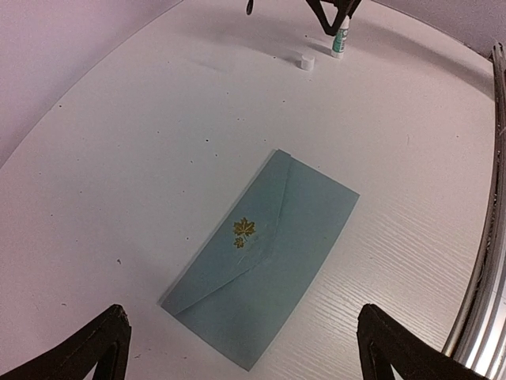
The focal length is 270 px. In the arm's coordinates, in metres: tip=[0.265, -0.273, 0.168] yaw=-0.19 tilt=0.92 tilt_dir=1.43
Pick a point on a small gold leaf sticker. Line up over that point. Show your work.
Small gold leaf sticker: pixel (243, 229)
Going straight down, the gripper lands at: (256, 318)
Error right in the picture ≈ -0.014 m
Error up in the picture ≈ 0.093 m
Picture right, in the arm's axes = (cos(yaw), sin(yaw)) = (cos(-0.19), sin(-0.19)) = (0.982, -0.189)
Picture up, in the arm's axes = (-sin(yaw), cos(yaw)) = (0.189, 0.982)
Move = error right × picture right + error up × picture up = -0.014 × (0.982, -0.189) + 0.093 × (0.189, 0.982) = (0.004, 0.094) m
New position = tip + move = (0.265, -0.273) + (0.004, 0.094) = (0.269, -0.179) m
Distance to move = √(0.004² + 0.094²) = 0.094 m
Lined up already (within 0.02 m)? 0.094 ≥ 0.02, so no
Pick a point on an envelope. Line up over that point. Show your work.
Envelope: pixel (250, 276)
Going straight down, the gripper lands at: (256, 318)
Error right in the picture ≈ -0.006 m
Error up in the picture ≈ 0.043 m
Picture right, in the arm's axes = (cos(yaw), sin(yaw)) = (cos(-0.19), sin(-0.19)) = (0.982, -0.189)
Picture up, in the arm's axes = (-sin(yaw), cos(yaw)) = (0.189, 0.982)
Move = error right × picture right + error up × picture up = -0.006 × (0.982, -0.189) + 0.043 × (0.189, 0.982) = (0.002, 0.043) m
New position = tip + move = (0.265, -0.273) + (0.002, 0.043) = (0.267, -0.230) m
Distance to move = √(0.002² + 0.043²) = 0.043 m
Lined up already (within 0.02 m)? 0.043 ≥ 0.02, so no
